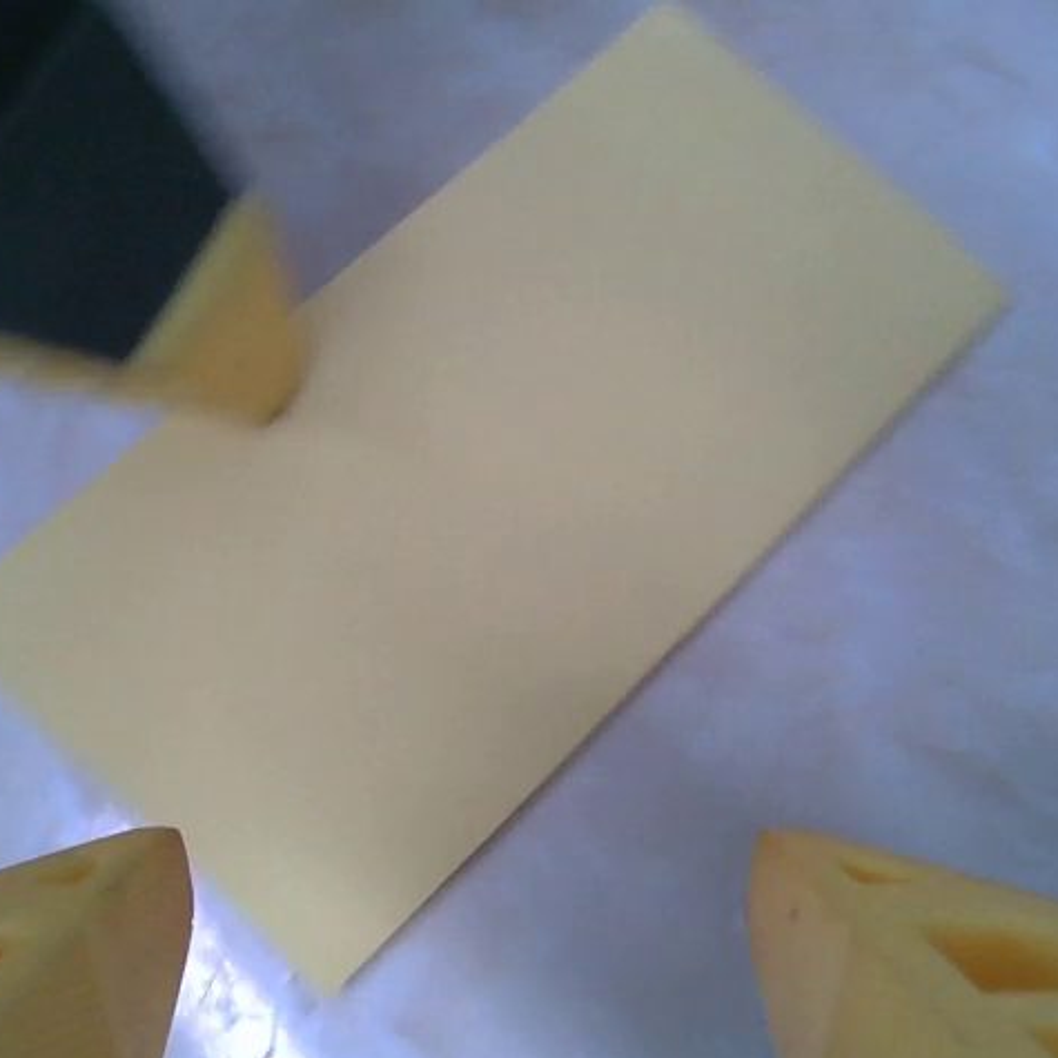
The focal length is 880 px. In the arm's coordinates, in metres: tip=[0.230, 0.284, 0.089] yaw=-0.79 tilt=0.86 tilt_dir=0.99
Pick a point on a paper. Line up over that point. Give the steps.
Paper: at (328, 633)
Going straight down, the gripper lands at: (563, 884)
Gap right in the picture: about -0.044 m
Gap up in the picture: about 0.048 m
Picture right, in the arm's axes = (cos(yaw), sin(yaw)) = (cos(-0.79), sin(-0.79)) = (0.704, -0.710)
Picture up, in the arm's axes = (-sin(yaw), cos(yaw)) = (0.710, 0.704)
Move = gap right * picture right + gap up * picture up = -0.044 * (0.704, -0.710) + 0.048 * (0.710, 0.704) = (0.003, 0.065) m
Target = tip + move = (0.230, 0.284) + (0.003, 0.065) = (0.233, 0.349) m
Distance to move = sqrt(0.003^2 + 0.065^2) = 0.065 m
Lined up before the move (within 0.02 m)? 0.065 >= 0.02, so no
